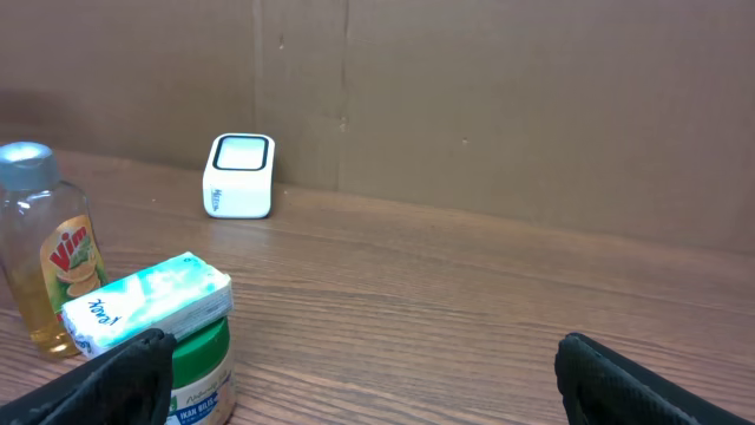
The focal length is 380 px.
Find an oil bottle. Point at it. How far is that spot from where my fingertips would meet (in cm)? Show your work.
Where the fingertips would meet: pixel (373, 351), depth ≈ 9.5 cm
Oil bottle: pixel (51, 259), depth ≈ 26.9 cm
Forward = object depth - fingertip depth = 26.9 - 9.5 = 17.4 cm
Right of the fingertips ≈ -22.9 cm
Down from the fingertips ≈ 0.0 cm
Total distance = √(forward² + right² + down²) = √(17.4² + (-22.9)² + 0.0²) = 28.8 cm
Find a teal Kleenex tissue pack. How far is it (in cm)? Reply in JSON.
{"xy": [171, 299], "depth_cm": 21.5}
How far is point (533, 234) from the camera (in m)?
0.57
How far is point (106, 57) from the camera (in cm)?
64.4
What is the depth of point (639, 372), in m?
0.07
